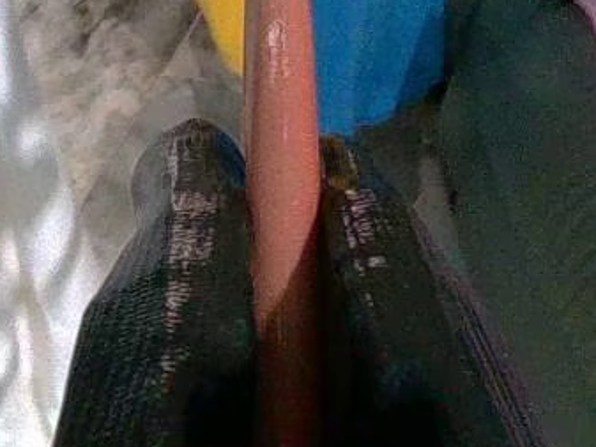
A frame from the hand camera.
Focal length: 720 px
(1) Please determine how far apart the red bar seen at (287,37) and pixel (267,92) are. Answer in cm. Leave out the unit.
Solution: 0.6
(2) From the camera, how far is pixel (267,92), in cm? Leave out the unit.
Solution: 7.3
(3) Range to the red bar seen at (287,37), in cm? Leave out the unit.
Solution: 7.4
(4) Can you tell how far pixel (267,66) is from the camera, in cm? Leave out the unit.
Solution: 7.3
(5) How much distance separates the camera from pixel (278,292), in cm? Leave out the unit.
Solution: 7.0
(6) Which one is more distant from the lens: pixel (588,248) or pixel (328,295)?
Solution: pixel (588,248)
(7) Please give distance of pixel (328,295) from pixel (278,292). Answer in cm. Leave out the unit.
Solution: 0.5
